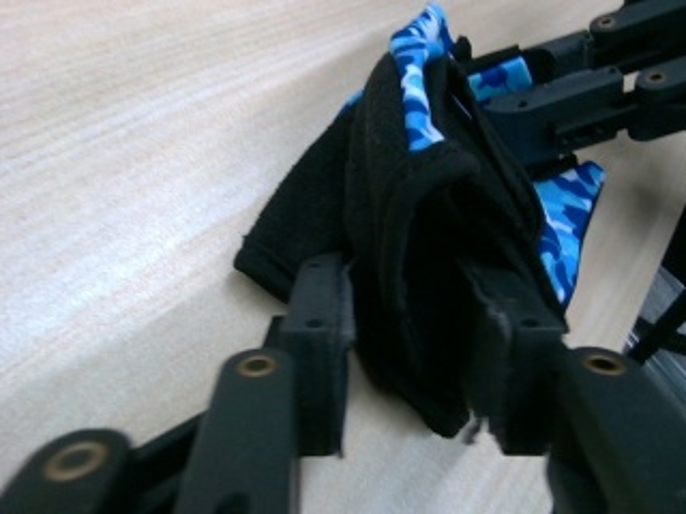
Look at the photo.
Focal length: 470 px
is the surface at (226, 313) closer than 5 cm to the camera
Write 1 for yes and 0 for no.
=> 0
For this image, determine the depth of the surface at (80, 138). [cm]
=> About 10.7 cm from the camera.
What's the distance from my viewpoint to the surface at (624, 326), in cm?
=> Depth: 16.2 cm.
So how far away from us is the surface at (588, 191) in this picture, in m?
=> Roughly 0.138 m.
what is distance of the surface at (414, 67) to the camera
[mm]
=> The camera is 89 mm from the surface at (414, 67).
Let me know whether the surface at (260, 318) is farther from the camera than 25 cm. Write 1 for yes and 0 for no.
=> 0
